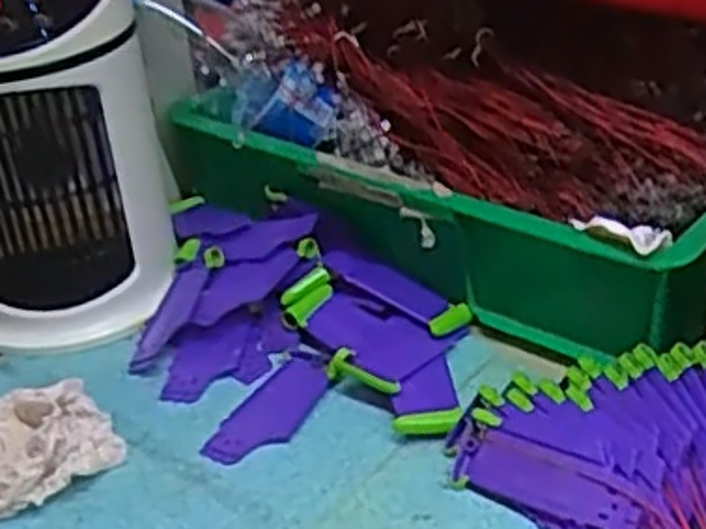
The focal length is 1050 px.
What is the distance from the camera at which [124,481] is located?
0.514 m

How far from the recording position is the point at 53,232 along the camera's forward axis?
2.176ft

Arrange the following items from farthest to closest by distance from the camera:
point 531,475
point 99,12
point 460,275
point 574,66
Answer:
point 574,66, point 460,275, point 99,12, point 531,475

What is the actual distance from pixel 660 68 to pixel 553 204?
0.522 ft

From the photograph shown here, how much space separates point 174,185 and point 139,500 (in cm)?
27.6

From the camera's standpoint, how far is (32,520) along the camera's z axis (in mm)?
490

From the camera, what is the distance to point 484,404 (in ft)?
1.643

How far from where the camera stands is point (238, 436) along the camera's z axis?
53.2 cm

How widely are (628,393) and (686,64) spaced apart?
27.6cm

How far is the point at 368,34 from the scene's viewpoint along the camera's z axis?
717 mm

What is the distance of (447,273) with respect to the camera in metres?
0.606

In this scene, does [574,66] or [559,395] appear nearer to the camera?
[559,395]

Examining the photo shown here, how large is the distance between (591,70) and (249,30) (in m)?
0.226

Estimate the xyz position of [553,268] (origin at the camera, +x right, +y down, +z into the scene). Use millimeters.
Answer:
(116, 2, 611)

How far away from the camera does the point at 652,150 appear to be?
58.0 cm

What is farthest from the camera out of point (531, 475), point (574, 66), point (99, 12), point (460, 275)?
point (574, 66)

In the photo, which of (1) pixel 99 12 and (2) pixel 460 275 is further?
(2) pixel 460 275

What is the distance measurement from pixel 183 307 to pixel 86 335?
0.195ft

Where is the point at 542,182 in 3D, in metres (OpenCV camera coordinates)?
(0.103, -0.045, 0.577)

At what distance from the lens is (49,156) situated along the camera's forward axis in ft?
1.956

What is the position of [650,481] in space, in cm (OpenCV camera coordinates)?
(12.6, 9.2, 45.1)

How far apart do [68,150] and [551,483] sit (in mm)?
327

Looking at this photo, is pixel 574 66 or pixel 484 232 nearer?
pixel 484 232
